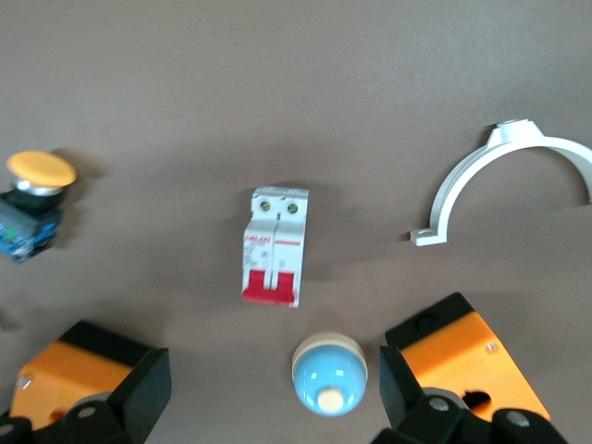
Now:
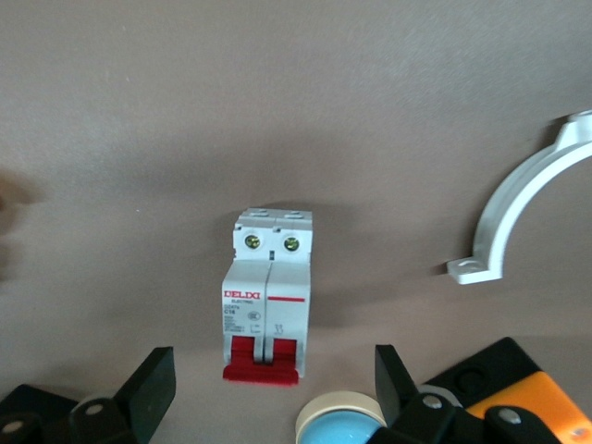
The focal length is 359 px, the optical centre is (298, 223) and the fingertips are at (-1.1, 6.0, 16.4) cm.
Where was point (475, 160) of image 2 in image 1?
[431, 154]
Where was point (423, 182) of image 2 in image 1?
[392, 170]
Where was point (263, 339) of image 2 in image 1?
[270, 272]
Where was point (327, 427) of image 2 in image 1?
[317, 357]
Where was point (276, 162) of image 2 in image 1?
[283, 152]
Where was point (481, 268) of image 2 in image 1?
[433, 234]
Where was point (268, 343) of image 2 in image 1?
[274, 275]
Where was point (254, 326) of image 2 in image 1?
[265, 262]
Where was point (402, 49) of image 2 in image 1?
[377, 72]
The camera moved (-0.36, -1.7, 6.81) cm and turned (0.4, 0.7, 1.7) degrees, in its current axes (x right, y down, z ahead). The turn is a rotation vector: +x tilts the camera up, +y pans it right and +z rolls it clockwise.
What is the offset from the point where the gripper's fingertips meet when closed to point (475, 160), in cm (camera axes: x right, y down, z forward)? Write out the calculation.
In image 1: (431, 154)
Lens distortion: small
Without the rotation = (431, 154) rotated by (-0.4, -0.7, -1.7) degrees = (424, 153)
Disparity in x = 424 - 475 = -51 px
Pixels from centre = 424 - 298 = 126 px
Depth = (focal length · move right - pixels from centre · move ahead) / disparity = (359 · (-0.36) - 126 · 6.81) / (-51) = (-129.24 - 858.06) / (-51) = -987.3 / (-51) = 19.4 cm
Right of the camera = (x - centre x) · depth / focal length = (475 - 298) · 19.4 / 359 = 9.6 cm
Down from the camera = (y - centre y) · depth / focal length = (160 - 223) · 19.4 / 359 = -3.4 cm
From the fingertips = (right, down, depth) - fingertips = (9.6, -3.4, 19.4) - (-1.1, 6.0, 16.4) = (10.7, -9.4, 3.0) cm
Would the fingertips close on that exact spot? no
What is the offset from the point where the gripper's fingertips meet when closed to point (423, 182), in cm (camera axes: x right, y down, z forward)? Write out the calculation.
In image 1: (392, 170)
Lens distortion: small
Without the rotation = (392, 170) rotated by (-0.4, -0.7, -1.7) degrees = (386, 170)
Disparity in x = 386 - 423 = -37 px
Pixels from centre = 386 - 298 = 88 px
Depth = (focal length · move right - pixels from centre · move ahead) / disparity = (359 · (-0.36) - 88 · 6.81) / (-37) = (-129.24 - 599.28) / (-37) = -728.52 / (-37) = 19.7 cm
Right of the camera = (x - centre x) · depth / focal length = (423 - 298) · 19.7 / 359 = 6.9 cm
Down from the camera = (y - centre y) · depth / focal length = (182 - 223) · 19.7 / 359 = -2.2 cm
From the fingertips = (right, down, depth) - fingertips = (6.9, -2.2, 19.7) - (-1.1, 6.0, 16.4) = (8.0, -8.2, 3.3) cm
Would the fingertips close on that exact spot? no
